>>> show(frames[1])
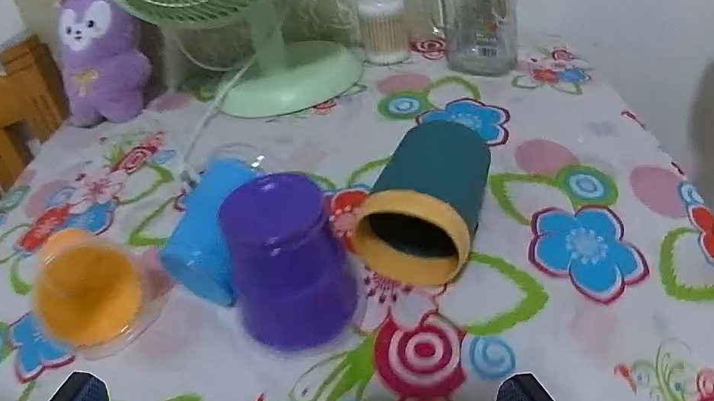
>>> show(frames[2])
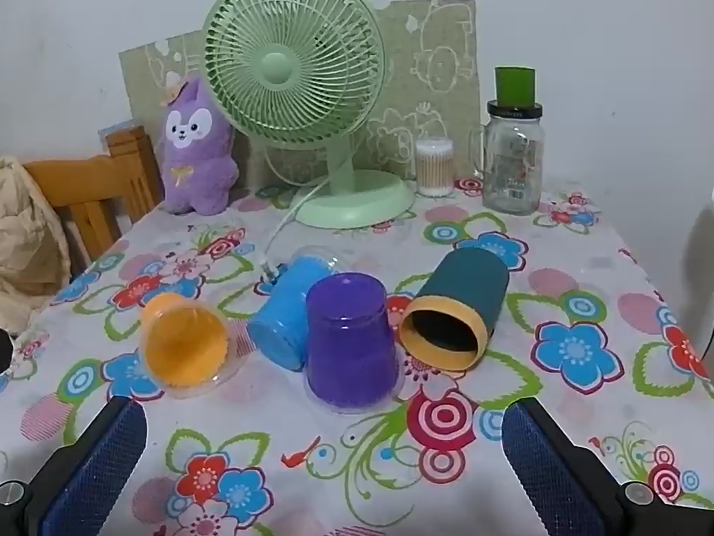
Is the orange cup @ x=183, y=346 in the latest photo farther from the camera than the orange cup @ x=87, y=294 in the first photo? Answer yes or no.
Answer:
yes
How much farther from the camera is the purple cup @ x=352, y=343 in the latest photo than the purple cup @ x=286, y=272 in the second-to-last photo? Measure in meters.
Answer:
0.052 m
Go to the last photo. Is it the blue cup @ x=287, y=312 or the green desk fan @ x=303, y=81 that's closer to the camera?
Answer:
the blue cup
